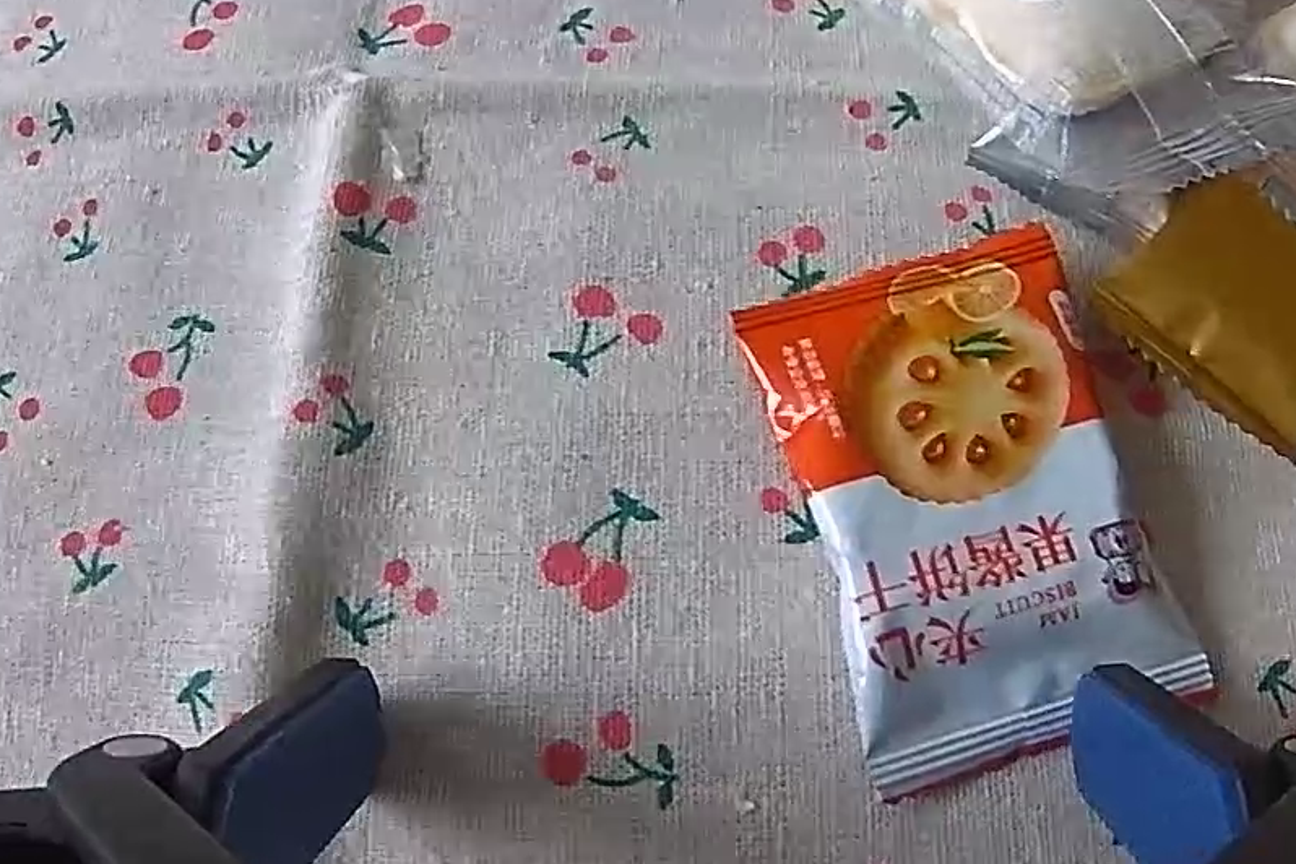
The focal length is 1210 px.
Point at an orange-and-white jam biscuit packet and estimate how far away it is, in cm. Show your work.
Pixel: (929, 400)
Endpoints: (901, 264), (1048, 744)
Apparent size = √((1048 − 901)² + (744 − 264)²) = 502 px
Real size ≈ 6.9 cm
Distance = focal length × real size ÷ apparent size = 1210 × 6.9 ÷ 502 = 16.6 cm
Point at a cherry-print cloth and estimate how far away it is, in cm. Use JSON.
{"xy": [198, 208], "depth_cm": 18.8}
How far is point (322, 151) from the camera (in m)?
0.190
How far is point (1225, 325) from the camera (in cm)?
17.2
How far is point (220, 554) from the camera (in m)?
0.160
